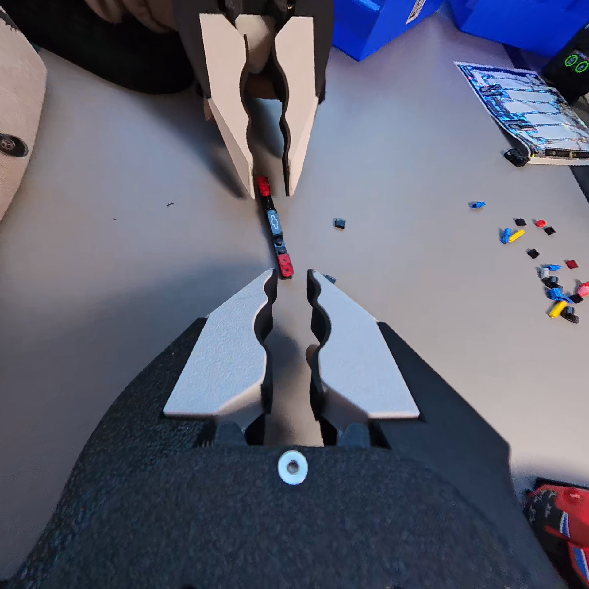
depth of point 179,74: 0.226 m
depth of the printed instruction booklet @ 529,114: 0.327 m
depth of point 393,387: 0.070 m
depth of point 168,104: 0.224 m
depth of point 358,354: 0.080 m
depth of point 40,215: 0.166 m
